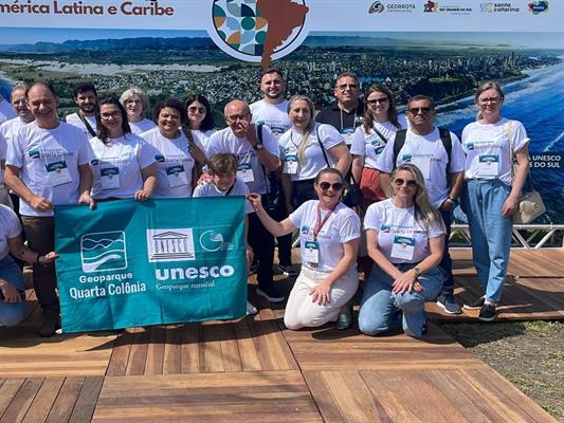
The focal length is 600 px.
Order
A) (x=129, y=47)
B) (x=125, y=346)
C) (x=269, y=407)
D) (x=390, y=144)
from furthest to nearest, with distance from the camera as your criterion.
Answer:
(x=129, y=47), (x=390, y=144), (x=125, y=346), (x=269, y=407)

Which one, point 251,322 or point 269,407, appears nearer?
point 269,407

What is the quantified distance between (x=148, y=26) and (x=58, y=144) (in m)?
2.99

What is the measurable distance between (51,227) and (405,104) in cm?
458

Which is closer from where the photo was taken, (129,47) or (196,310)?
(196,310)

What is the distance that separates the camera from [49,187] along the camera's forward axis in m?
3.87

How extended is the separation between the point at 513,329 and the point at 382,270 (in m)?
1.22

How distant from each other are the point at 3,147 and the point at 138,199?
1.35m

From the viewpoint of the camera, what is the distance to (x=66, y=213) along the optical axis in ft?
12.7

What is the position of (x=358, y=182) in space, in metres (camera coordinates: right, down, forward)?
(0.61, -0.23, 4.91)

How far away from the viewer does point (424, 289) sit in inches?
164

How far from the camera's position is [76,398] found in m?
3.10

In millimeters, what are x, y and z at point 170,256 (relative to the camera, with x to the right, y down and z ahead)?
(-762, 309, 4057)

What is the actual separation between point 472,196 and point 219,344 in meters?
2.27

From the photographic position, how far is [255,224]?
485 cm

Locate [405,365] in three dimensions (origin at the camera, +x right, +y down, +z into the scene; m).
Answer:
(0.74, 0.93, 3.69)

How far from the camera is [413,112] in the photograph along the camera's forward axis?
4489 mm

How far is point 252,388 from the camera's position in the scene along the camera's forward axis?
3290 millimetres

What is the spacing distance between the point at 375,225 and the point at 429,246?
390mm

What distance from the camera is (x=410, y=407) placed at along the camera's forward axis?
10.3 ft

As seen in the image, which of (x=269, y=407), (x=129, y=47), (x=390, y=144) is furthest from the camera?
(x=129, y=47)

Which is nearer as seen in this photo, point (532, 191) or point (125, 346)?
point (125, 346)

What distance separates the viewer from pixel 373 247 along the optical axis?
4.20 meters
